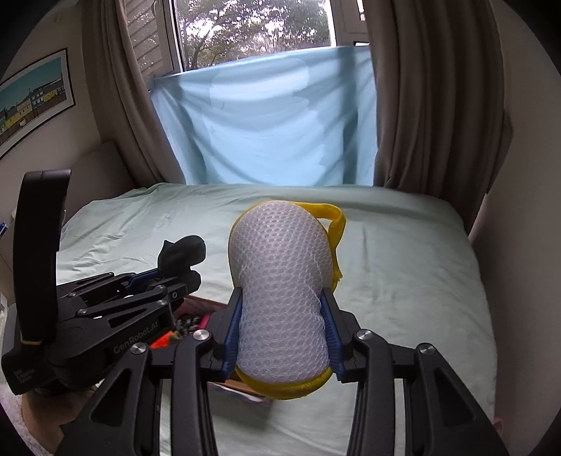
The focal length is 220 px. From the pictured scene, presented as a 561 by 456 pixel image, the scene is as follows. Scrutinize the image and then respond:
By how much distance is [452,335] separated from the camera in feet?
1.19

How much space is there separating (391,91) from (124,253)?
1215 mm

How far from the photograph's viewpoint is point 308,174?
1105 millimetres

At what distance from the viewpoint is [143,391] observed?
4.4 centimetres

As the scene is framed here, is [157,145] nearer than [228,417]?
No

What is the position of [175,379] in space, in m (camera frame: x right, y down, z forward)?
(-0.031, 0.040, 0.048)

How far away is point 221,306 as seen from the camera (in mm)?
440

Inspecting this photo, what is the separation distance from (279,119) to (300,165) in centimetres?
26.6

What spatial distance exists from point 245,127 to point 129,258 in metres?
0.83

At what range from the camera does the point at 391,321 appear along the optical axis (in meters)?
0.44

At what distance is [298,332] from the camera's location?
0.08m

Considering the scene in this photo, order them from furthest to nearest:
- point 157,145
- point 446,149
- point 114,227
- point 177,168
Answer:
point 177,168, point 157,145, point 114,227, point 446,149

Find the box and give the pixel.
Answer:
(196, 316)

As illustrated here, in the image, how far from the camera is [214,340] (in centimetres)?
7.3

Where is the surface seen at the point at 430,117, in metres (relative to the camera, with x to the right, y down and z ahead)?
(0.553, -0.453, 0.554)

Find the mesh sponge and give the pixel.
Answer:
(281,288)

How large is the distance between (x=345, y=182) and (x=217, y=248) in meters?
0.75

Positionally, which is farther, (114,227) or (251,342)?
(114,227)

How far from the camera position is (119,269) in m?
0.69
